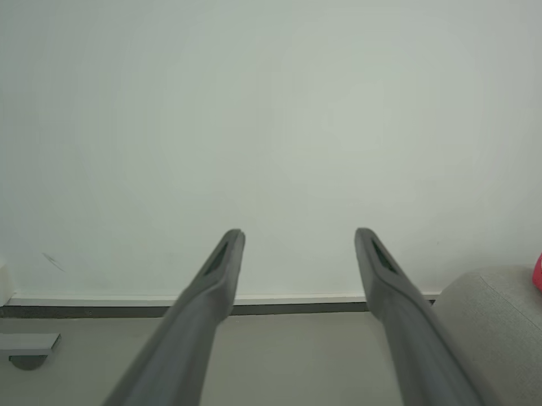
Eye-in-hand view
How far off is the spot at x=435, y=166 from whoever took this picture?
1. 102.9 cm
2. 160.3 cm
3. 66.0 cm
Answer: 3. 66.0 cm
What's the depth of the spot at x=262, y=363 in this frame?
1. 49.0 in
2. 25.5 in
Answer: 2. 25.5 in
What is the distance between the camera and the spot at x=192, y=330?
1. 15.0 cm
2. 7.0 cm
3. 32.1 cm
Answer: 2. 7.0 cm
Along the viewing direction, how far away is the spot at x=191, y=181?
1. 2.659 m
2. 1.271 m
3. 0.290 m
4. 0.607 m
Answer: 4. 0.607 m
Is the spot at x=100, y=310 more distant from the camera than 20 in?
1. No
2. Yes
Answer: 2. Yes
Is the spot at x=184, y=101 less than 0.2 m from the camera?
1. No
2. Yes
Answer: 1. No
